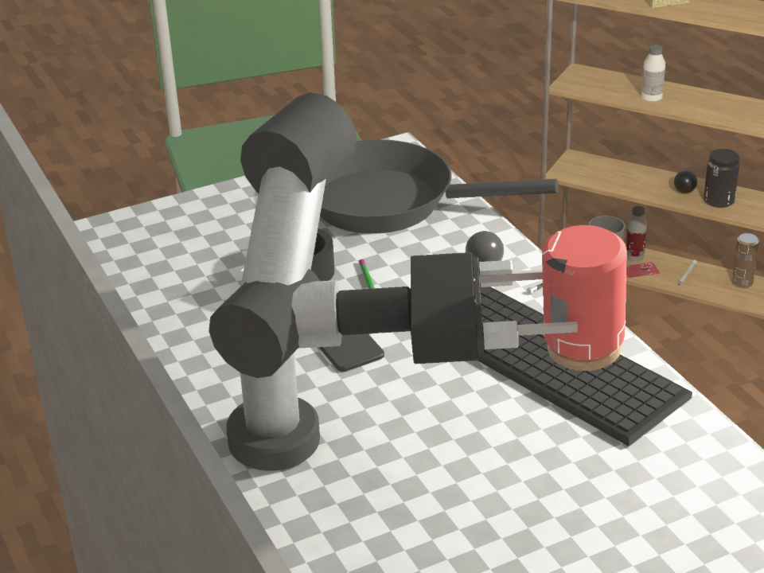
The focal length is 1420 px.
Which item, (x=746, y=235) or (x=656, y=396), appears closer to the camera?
(x=656, y=396)

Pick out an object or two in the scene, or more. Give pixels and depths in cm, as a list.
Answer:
- pan (402, 187): 226.3 cm
- keyboard (586, 395): 179.9 cm

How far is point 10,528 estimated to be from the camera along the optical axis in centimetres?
293.7

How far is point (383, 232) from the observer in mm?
2159

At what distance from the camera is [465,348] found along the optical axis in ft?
4.534

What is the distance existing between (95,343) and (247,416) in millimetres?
203

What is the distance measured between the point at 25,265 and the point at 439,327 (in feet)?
3.041

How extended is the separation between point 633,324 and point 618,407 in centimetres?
171.3

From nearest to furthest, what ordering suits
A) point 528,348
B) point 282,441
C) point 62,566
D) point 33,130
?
point 282,441 < point 528,348 < point 62,566 < point 33,130

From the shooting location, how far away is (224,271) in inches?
82.09

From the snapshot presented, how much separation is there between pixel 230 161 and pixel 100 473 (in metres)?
1.383

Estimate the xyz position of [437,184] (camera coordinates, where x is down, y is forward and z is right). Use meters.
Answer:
(-0.162, 2.244, 0.087)

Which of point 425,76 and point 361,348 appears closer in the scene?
point 361,348

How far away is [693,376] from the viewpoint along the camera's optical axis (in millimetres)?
3285

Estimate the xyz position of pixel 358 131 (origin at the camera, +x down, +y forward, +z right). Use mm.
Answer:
(-471, 4322, -71)

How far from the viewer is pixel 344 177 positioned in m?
2.294

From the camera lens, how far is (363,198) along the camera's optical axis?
7.343ft

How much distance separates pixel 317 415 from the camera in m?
1.757
